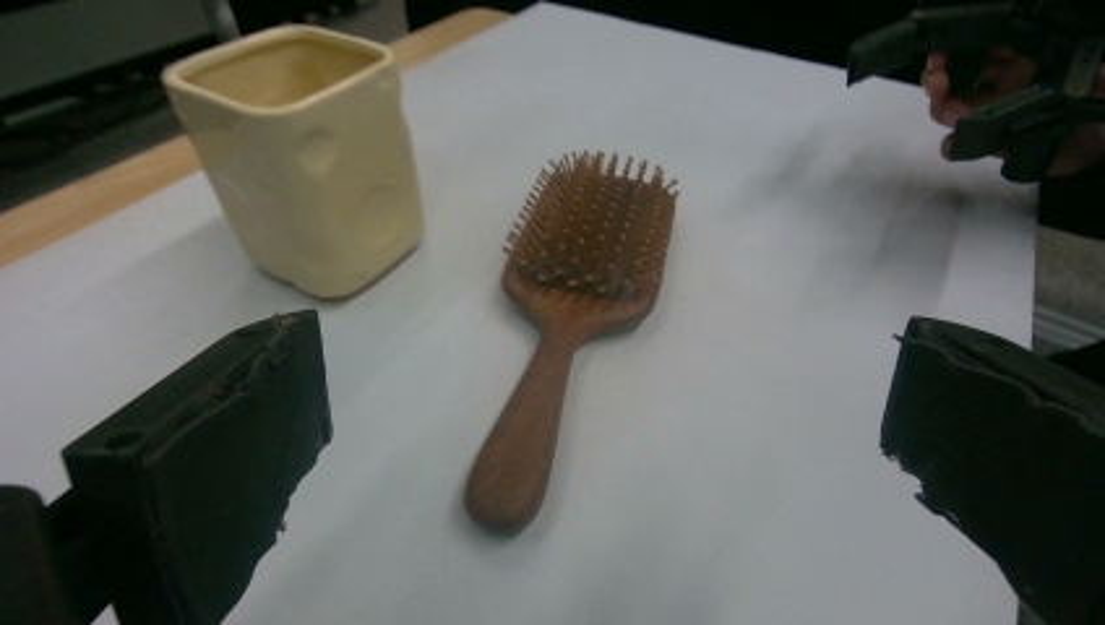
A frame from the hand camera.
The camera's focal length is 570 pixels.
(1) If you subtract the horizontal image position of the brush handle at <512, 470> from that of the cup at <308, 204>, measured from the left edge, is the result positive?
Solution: no
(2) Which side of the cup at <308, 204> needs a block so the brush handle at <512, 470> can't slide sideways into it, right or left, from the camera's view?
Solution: right
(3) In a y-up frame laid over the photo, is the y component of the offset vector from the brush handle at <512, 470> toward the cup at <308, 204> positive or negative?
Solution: positive
